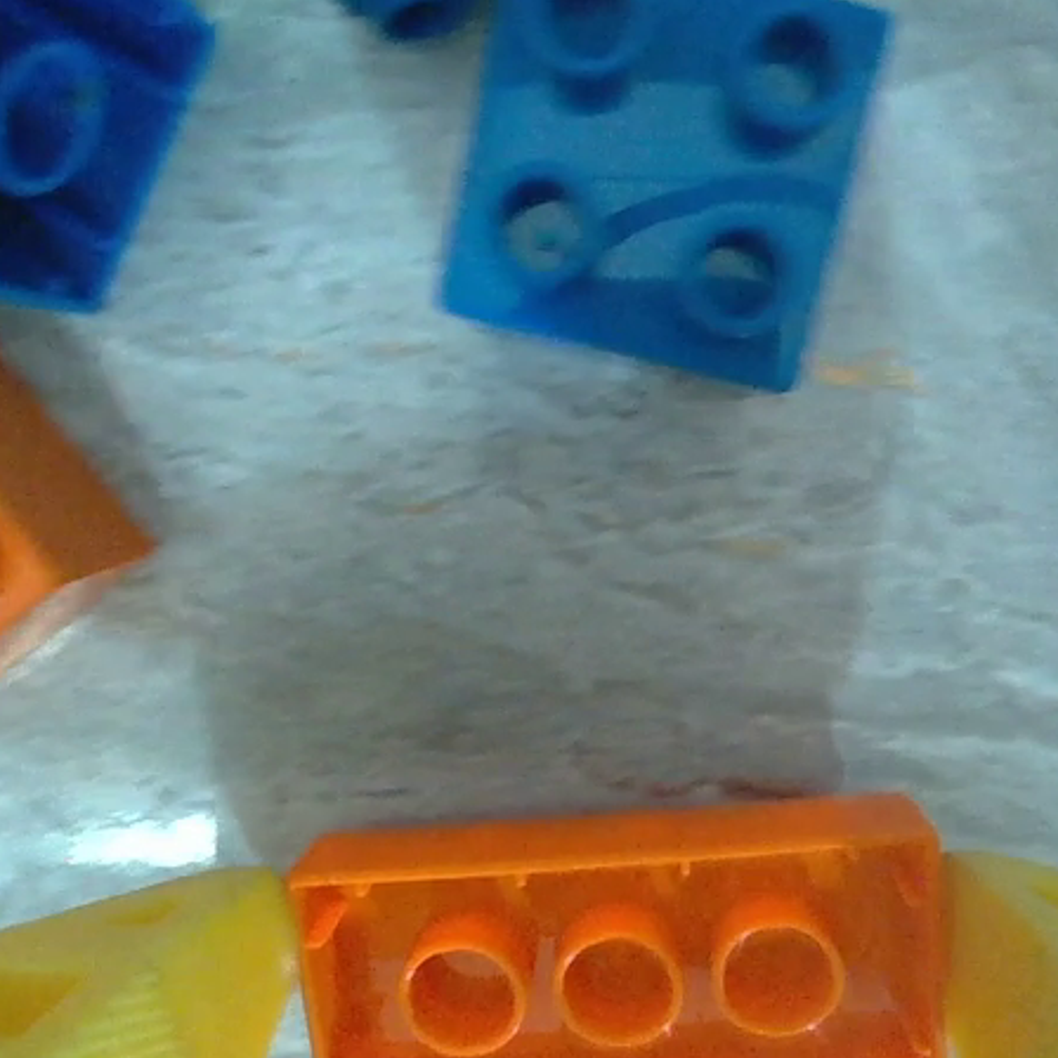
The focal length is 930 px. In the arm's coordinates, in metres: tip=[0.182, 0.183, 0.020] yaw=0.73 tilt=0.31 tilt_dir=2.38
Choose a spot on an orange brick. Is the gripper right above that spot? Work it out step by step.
Orange brick: pixel (619, 1007)
Spot straight below the gripper: (606, 905)
Offset right in the picture ≈ 0.002 m
Offset up in the picture ≈ -0.010 m
Picture right, in the arm's axes = (cos(yaw), sin(yaw)) = (cos(0.73), sin(0.73)) = (0.745, 0.667)
Picture up, in the arm's axes = (-sin(yaw), cos(yaw)) = (-0.667, 0.745)
Move = offset right × picture right + offset up × picture up = 0.002 × (0.745, 0.667) + (-0.010) × (-0.667, 0.745) = (0.008, -0.006) m
Target = tip + move = (0.182, 0.183) + (0.008, -0.006) = (0.190, 0.177) m
Distance to move = √(0.008² + (-0.006)²) = 0.010 m
Lined up (within 0.02 m)? 0.010 < 0.02, so yes
